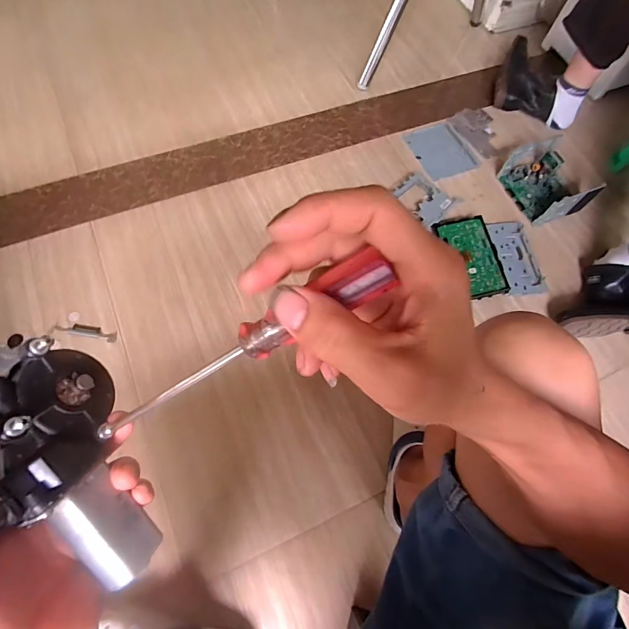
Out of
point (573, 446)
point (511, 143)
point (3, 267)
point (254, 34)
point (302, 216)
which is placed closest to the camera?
point (302, 216)

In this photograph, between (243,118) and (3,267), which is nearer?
(3,267)

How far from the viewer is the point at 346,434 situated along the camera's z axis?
718 mm

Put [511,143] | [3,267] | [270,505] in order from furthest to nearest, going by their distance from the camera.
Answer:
[511,143] > [3,267] > [270,505]

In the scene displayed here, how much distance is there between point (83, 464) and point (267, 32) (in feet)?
4.595

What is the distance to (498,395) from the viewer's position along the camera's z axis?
19.9 centimetres

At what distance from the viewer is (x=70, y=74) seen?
3.471ft

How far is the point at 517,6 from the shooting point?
114.3cm

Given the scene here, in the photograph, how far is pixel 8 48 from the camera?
111.6 centimetres

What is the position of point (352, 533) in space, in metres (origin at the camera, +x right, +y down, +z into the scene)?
(0.069, 0.393, 0.667)

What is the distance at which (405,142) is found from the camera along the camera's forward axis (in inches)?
39.11

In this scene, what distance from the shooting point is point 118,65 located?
1076mm

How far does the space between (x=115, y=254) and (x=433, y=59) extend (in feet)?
3.576

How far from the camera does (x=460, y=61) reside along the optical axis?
116.5 cm

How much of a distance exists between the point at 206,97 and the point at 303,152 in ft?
1.111

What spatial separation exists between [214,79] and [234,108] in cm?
14.2

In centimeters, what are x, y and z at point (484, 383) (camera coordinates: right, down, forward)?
(8.8, 3.6, 19.2)

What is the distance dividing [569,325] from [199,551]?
85.8cm

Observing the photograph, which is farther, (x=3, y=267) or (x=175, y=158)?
(x=175, y=158)

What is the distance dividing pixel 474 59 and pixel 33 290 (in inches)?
54.74

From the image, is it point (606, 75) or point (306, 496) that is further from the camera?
point (606, 75)

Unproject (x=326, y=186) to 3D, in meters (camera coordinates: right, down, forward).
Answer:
(0.031, -0.336, 0.977)

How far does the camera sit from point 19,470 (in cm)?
19.3
